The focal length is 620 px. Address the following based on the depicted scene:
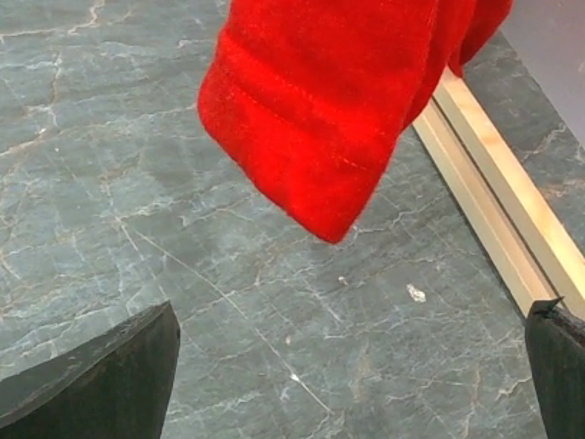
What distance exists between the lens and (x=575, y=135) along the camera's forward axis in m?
0.41

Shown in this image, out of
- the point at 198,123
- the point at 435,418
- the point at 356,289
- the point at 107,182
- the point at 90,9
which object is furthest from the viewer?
the point at 90,9

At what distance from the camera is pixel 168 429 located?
8.73 inches

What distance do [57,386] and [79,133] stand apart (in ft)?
0.77

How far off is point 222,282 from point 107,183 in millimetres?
74

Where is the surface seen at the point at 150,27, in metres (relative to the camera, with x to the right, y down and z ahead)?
(-0.081, -0.111, 0.375)

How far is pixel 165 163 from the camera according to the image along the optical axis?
0.31 meters

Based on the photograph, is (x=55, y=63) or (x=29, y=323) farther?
(x=55, y=63)

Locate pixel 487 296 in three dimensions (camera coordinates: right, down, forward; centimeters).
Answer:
(9.1, 3.6, 28.0)

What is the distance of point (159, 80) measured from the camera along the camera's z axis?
34.5cm

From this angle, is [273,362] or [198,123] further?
[198,123]

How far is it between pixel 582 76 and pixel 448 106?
0.15 metres

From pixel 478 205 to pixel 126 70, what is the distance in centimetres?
20.0

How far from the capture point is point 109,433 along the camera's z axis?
11.0 centimetres

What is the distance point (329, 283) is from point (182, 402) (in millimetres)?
82

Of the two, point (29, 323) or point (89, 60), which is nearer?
point (29, 323)

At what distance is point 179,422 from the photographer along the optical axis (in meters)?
0.22

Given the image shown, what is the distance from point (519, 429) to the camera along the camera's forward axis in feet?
0.78

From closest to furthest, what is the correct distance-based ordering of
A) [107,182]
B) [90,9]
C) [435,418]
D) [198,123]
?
1. [435,418]
2. [107,182]
3. [198,123]
4. [90,9]

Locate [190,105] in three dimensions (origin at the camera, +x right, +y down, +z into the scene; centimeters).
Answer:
(-5.2, -6.0, 33.6)

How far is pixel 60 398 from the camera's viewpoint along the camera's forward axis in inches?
3.67

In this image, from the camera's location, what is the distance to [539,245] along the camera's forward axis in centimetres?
25.7

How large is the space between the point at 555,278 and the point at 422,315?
0.06 meters
